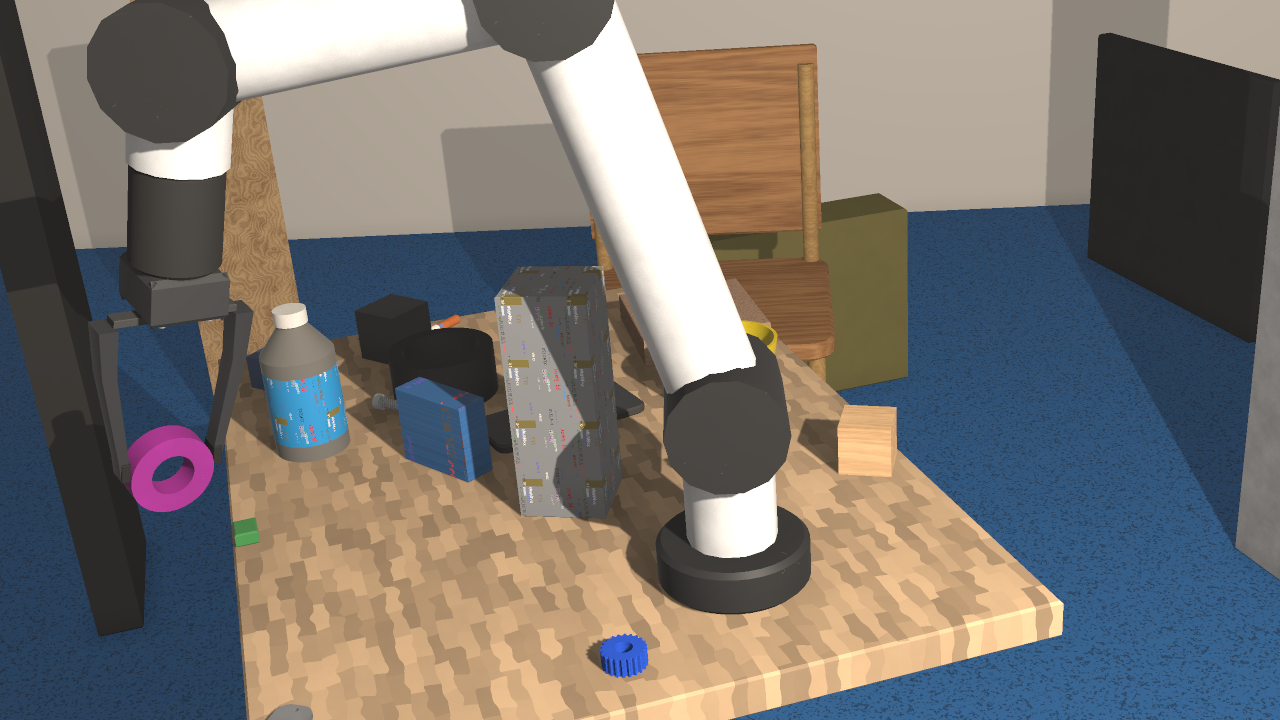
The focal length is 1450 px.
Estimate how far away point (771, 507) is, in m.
1.046
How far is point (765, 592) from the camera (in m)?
1.031
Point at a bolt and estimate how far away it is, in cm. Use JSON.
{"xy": [384, 402], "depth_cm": 140.0}
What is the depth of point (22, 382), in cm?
360.6
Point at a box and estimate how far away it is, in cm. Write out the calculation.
Position in the image: (444, 428)
Opposite edges: (437, 383), (450, 475)
Apparent span = √((450 - 437)² + (475 - 383)²) = 93 px
True span ≈ 8.1 cm
Distance = focal length · true span / apparent span = 1450 · 8.1 / 93 = 126.3 cm
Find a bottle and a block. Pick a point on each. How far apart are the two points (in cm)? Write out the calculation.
Bottle: pixel (303, 388), depth ≈ 128.9 cm
Block: pixel (867, 440), depth ≈ 120.0 cm
Gap in the image plane ≈ 49.0 cm
Depth gap = 128.9 - 120.0 = 8.9 cm
Total distance = √(gap in the image plane² + depth gap²) = √(49.0² + 8.9²) = 49.8 cm
